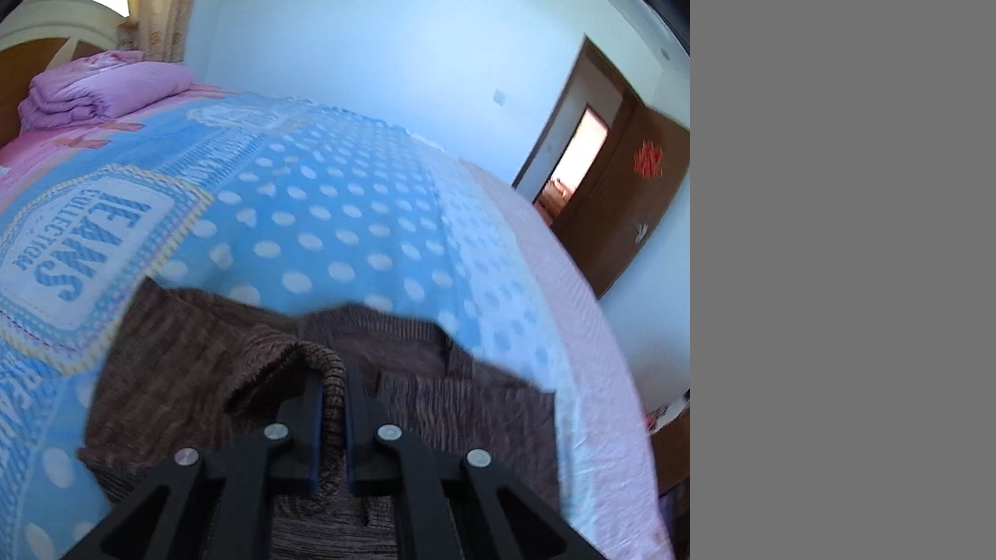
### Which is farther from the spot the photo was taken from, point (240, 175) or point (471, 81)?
Point (471, 81)

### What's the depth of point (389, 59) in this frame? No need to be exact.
151 centimeters

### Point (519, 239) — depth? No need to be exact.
62 centimeters

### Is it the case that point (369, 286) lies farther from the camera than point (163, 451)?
Yes

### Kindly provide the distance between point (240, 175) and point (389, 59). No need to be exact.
177 centimeters

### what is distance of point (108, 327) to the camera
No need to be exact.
19 centimeters

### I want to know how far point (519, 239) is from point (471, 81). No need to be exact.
163 centimeters

